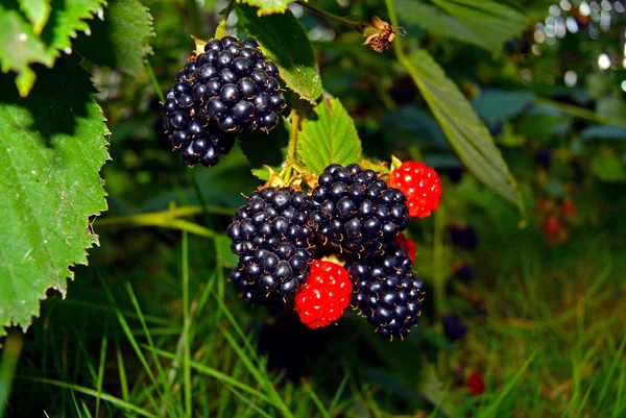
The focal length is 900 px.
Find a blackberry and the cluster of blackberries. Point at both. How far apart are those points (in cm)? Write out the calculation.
Blackberry: at (221, 99), depth ≈ 16.9 cm
Cluster of blackberries: at (336, 224), depth ≈ 17.8 cm
Difference across the image ≈ 3.2 cm
Depth difference = 17.8 - 16.9 = 0.9 cm
Distance = sqrt(difference across the image^2 + depth difference^2) = sqrt(3.2^2 + 0.9^2) = 3.3 cm
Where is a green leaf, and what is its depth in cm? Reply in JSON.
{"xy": [462, 125], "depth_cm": 23.3}
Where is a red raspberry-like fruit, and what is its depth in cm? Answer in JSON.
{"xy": [323, 295], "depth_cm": 18.0}
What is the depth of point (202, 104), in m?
0.173
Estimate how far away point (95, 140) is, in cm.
18.0
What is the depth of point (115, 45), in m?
0.202
